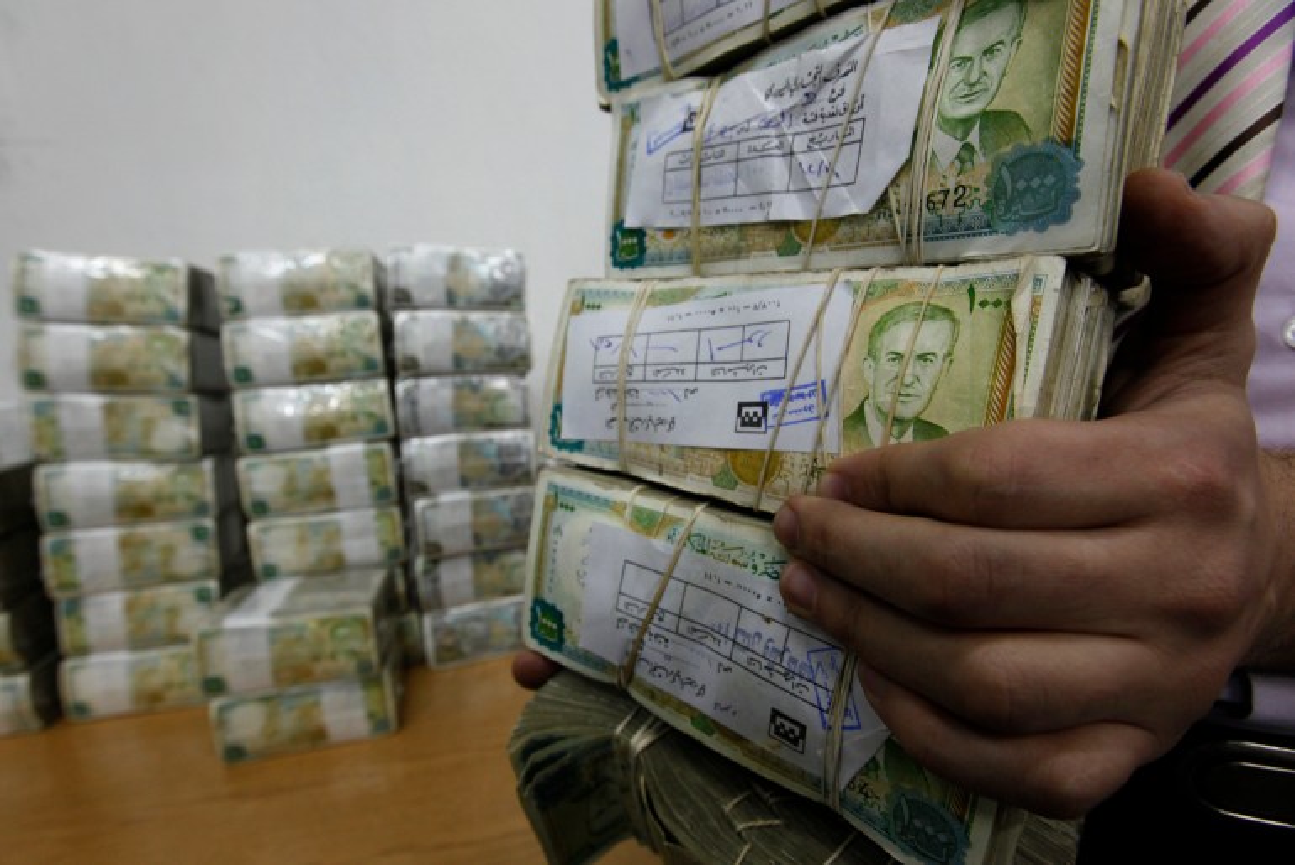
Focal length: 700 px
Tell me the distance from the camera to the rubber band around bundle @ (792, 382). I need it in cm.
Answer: The picture puts the rubber band around bundle @ (792, 382) at a depth of 21.4 cm.
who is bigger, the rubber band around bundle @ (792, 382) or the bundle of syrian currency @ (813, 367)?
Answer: In the comparison of the rubber band around bundle @ (792, 382) and the bundle of syrian currency @ (813, 367), the larger is the bundle of syrian currency.
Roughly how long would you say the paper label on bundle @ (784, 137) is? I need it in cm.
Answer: The maximum extent of the paper label on bundle @ (784, 137) is roughly 10.5 cm.
